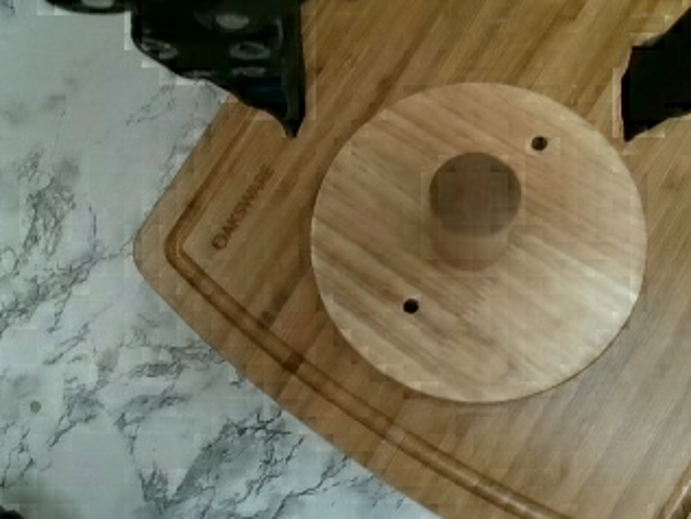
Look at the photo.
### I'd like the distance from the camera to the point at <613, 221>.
0.285 meters

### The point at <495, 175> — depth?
0.229 meters

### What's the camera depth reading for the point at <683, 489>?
0.287 meters

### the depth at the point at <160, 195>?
0.365 meters

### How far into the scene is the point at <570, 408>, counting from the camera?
0.298 meters

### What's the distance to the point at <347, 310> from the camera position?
0.294 meters

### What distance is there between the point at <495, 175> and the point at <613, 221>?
0.084 meters

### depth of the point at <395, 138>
0.305 meters

